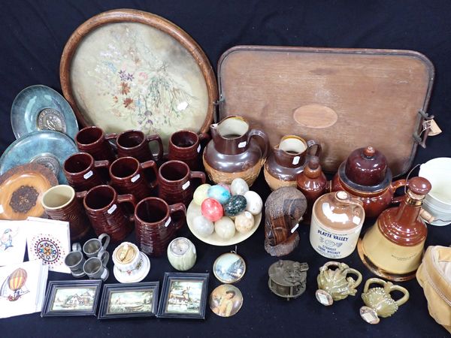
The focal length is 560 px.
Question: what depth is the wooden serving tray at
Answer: ~139 centimetres

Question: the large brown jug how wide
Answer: ~17 centimetres

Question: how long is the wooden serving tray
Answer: ~52 centimetres

